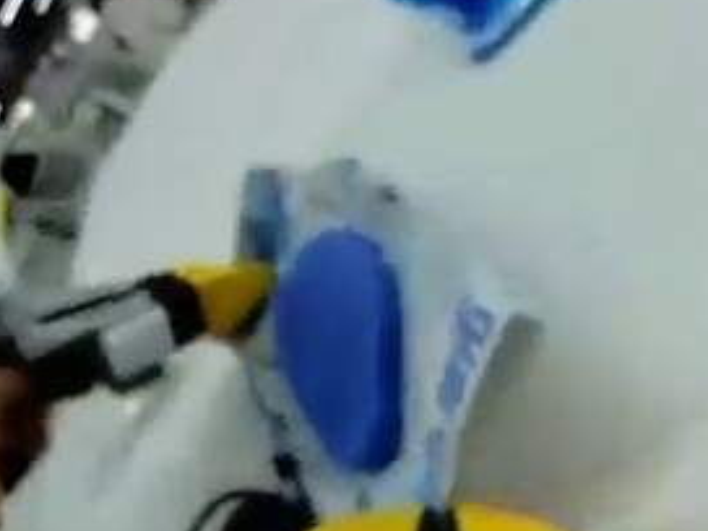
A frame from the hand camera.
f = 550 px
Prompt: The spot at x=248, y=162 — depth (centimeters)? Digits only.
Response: 40.7

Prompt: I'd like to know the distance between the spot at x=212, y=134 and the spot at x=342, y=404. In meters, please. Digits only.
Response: 0.409

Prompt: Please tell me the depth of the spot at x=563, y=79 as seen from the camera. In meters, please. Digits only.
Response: 0.193

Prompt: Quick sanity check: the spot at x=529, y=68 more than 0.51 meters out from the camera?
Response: no

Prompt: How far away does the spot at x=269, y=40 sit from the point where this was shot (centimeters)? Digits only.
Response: 51.0

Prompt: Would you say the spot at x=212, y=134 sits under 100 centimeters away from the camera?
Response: yes

